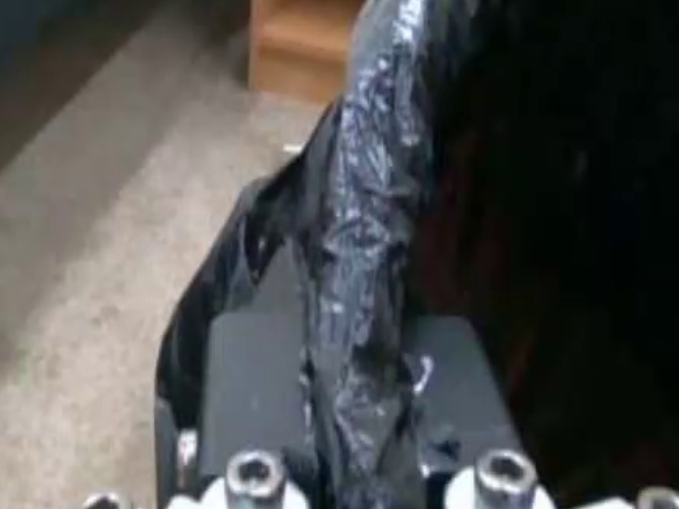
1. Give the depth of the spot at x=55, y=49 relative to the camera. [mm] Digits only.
1124
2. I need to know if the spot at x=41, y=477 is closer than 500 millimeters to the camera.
no
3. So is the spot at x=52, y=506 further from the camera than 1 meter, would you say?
no
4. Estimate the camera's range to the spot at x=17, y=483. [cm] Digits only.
58.0
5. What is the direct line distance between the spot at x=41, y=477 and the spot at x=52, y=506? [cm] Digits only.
2.7
